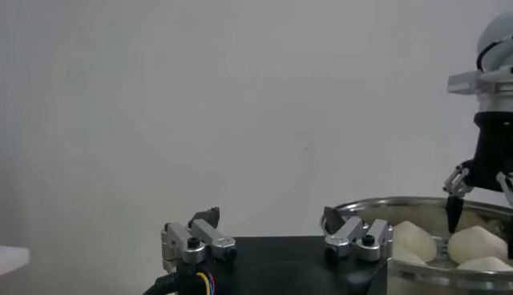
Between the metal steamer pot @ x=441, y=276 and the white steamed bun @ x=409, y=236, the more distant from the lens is the white steamed bun.
